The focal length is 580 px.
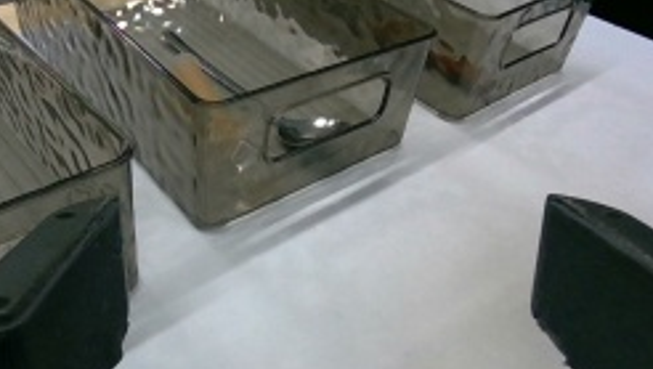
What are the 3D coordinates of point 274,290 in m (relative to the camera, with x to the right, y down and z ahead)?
(-0.024, 0.049, 0.264)

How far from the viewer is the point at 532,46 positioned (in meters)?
0.422

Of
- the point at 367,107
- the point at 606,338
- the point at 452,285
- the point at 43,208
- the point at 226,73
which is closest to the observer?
the point at 606,338

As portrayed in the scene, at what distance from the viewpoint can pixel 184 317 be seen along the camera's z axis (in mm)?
245

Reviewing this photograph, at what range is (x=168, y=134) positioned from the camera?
0.270m

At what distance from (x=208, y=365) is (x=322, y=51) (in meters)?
0.240

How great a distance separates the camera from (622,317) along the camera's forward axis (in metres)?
0.082

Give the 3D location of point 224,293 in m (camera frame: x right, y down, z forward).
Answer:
(-0.047, 0.049, 0.259)

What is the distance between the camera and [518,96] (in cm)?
43.7

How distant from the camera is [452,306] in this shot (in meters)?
0.274

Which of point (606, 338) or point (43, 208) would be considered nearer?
point (606, 338)

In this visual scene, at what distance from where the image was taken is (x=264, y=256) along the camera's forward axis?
0.279 m

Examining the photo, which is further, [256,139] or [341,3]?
[341,3]

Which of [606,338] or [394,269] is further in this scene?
[394,269]

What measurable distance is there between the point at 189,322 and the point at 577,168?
0.265 meters

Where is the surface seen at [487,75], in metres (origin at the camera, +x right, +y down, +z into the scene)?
(0.104, -0.071, 0.386)

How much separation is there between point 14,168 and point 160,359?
0.144m

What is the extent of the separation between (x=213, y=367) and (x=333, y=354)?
50 millimetres

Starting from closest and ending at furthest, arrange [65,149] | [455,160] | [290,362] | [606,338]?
1. [606,338]
2. [290,362]
3. [65,149]
4. [455,160]

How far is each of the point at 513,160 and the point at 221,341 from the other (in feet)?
0.742

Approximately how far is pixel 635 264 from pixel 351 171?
0.860ft

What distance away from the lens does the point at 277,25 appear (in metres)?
0.424

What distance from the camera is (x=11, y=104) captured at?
30.3cm
